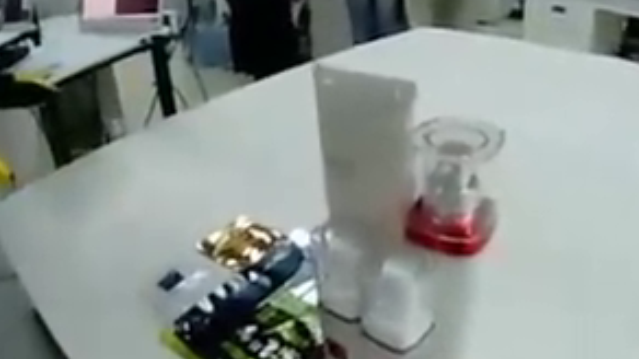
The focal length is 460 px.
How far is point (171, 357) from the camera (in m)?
0.28
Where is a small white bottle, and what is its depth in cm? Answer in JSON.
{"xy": [397, 320], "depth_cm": 19.4}
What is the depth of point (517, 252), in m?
0.38
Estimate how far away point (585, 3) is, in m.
2.13
